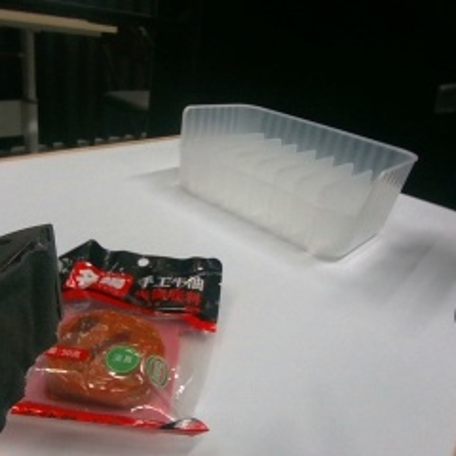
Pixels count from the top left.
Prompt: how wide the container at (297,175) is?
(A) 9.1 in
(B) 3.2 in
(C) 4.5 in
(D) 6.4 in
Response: A

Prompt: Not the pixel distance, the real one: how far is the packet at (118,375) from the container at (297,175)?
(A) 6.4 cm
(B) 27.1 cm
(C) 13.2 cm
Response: B

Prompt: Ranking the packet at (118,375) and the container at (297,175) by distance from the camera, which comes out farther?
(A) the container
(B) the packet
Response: A

